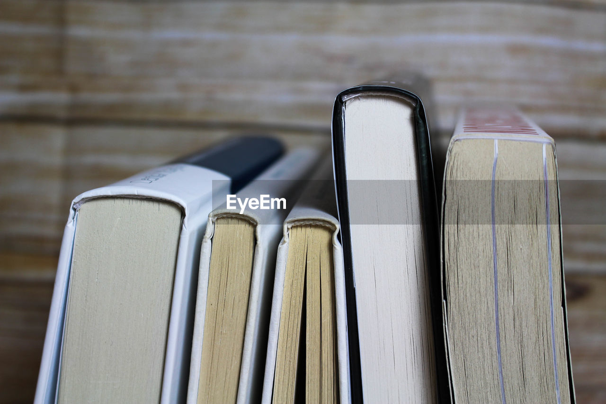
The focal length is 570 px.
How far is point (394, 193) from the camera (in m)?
0.244
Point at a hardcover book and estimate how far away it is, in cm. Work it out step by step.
Position in the image: (387, 242)
Endpoints: (378, 82), (400, 399)
Size in pixels = √((400 − 378)² + (399 − 82)²) = 318 px
Physical size ≈ 13.7 cm
Distance from the camera = focal length × physical size / size in pixels = 570 × 13.7 / 318 = 24.6 cm
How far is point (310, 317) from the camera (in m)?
0.242
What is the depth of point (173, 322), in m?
0.235
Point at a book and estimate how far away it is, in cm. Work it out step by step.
Position in the image: (504, 261)
Endpoints: (495, 106), (512, 399)
Size in pixels = √((512 − 495)² + (399 − 106)²) = 293 px
Physical size ≈ 11.8 cm
Distance from the camera = focal length × physical size / size in pixels = 570 × 11.8 / 293 = 23.0 cm
